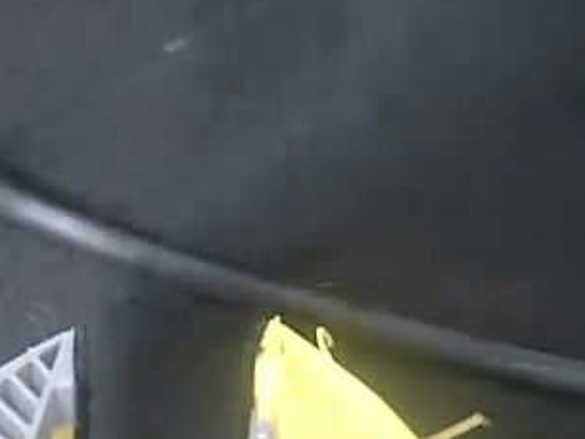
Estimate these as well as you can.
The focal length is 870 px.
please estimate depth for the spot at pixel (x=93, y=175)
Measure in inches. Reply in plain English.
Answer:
That's 5.1 inches.
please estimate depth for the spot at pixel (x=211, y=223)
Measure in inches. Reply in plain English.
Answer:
That's 5.1 inches.
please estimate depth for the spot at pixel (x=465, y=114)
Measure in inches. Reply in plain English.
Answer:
That's 5.1 inches.
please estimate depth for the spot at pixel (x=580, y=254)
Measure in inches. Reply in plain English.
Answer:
That's 5.2 inches.
